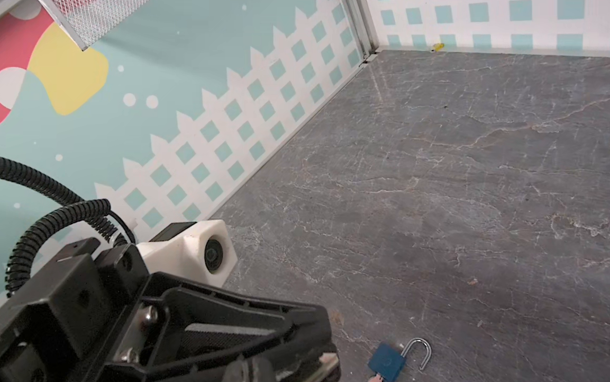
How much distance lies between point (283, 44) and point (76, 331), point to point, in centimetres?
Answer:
About 66.5cm.
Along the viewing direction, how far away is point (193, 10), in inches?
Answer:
About 22.4in.
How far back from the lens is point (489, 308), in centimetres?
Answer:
About 35.3cm.
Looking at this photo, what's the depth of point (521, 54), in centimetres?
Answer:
About 56.1cm.
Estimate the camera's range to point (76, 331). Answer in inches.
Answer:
About 4.4in.
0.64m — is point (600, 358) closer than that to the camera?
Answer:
Yes.
